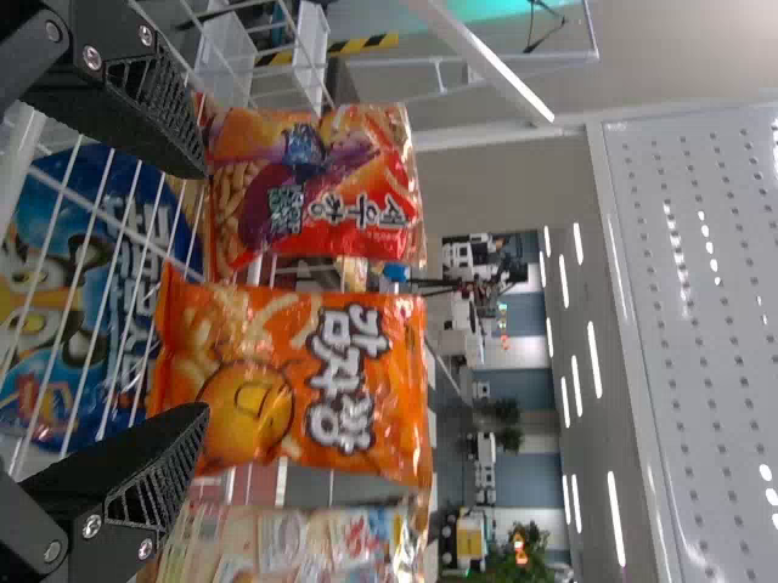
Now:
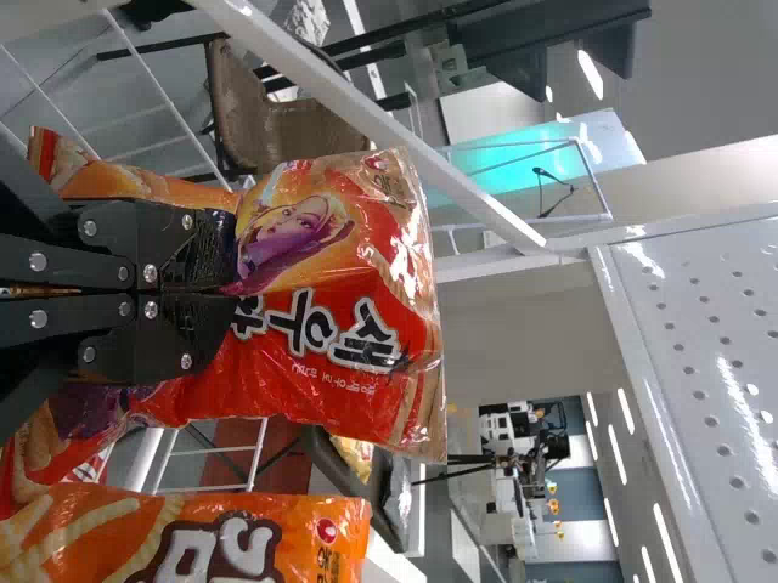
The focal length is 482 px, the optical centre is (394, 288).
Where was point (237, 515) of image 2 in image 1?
[355, 304]
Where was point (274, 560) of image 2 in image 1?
[382, 328]
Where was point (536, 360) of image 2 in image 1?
[507, 196]
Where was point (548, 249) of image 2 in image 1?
[555, 124]
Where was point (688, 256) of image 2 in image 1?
[657, 137]
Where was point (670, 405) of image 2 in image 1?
[624, 242]
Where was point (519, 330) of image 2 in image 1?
[494, 168]
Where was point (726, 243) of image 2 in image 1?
[685, 128]
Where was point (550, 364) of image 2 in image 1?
[518, 201]
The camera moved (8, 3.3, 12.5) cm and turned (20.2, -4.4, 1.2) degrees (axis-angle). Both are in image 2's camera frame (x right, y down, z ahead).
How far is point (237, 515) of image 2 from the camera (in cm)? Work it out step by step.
Same point in image 1: (355, 304)
Lens distortion: small
Without the rotation = (355, 304) rotated by (-20.2, 4.4, -1.2) degrees = (393, 484)
Disparity in x = 393 − 237 = 156 px
Pixels from centre = 393 − 394 = -1 px
Depth = (focal length × move right − pixels from centre × move ahead) / disparity = (482 × 8 − (-1) × 12.5) / 156 = (3856 − (-12.5)) / 156 = 3868.5 / 156 = 24.8 cm
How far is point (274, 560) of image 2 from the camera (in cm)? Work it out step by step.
Same point in image 1: (382, 328)
Lens distortion: small
Without the rotation = (382, 328) rotated by (-20.2, 4.4, -1.2) degrees = (423, 512)
Disparity in x = 423 − 274 = 149 px
Pixels from centre = 423 − 394 = 29 px
Depth = (focal length × move right − pixels from centre × move ahead) / disparity = (482 × 8 − 29 × 12.5) / 149 = (3856 − 362.5) / 149 = 3493.5 / 149 = 23.4 cm
